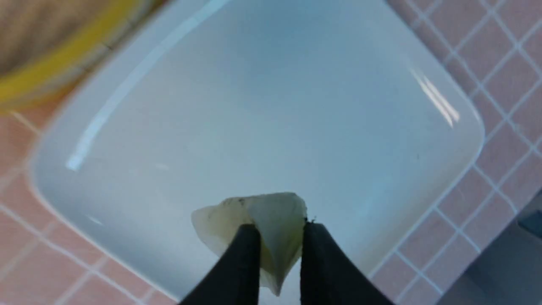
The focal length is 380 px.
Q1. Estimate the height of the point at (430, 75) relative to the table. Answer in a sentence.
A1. It's 0.016 m up.

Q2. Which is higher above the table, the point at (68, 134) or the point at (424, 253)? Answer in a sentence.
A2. It's the point at (68, 134).

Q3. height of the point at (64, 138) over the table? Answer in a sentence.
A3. Its height is 0.024 m.

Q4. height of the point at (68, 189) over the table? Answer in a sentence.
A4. It's 0.020 m up.

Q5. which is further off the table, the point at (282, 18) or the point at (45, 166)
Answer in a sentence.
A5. It's the point at (45, 166).

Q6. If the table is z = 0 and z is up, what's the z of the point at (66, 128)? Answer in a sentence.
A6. Its height is 0.025 m.

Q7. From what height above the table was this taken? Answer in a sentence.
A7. It's 0.259 m up.

